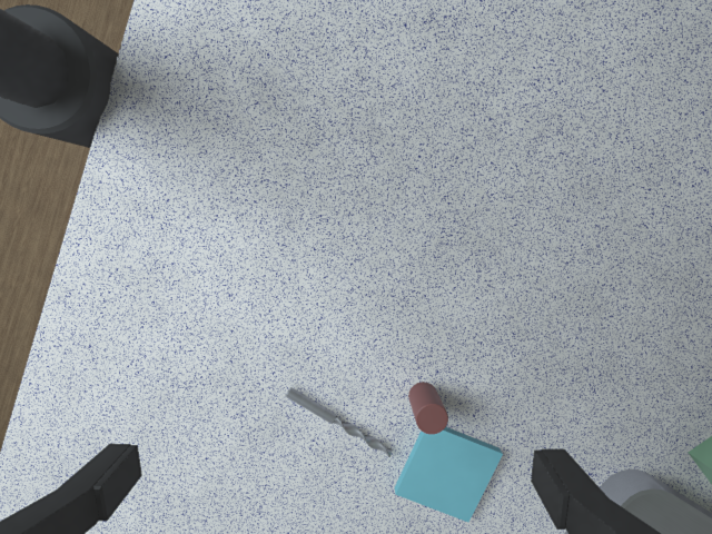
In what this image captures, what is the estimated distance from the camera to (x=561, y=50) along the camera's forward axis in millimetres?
307

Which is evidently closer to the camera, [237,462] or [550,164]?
[550,164]

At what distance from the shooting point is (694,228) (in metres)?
0.325

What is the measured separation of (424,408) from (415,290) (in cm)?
9.3

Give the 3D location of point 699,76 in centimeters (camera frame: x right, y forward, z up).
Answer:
(27.0, 31.0, 15.0)

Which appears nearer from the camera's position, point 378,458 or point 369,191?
point 369,191

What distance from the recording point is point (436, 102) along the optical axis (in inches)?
12.25

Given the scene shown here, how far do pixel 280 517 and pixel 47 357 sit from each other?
0.246 m

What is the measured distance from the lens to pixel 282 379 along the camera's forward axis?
34.0cm

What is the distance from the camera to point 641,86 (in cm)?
31.1

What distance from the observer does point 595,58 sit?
0.308 meters

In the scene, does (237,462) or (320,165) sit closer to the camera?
(320,165)

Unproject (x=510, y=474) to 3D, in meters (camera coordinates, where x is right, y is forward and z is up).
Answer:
(0.138, 0.353, -0.185)

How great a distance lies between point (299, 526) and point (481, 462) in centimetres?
17.3

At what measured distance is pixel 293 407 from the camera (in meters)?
0.343

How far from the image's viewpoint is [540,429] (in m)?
0.347

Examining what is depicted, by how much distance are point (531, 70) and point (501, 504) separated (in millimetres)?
371

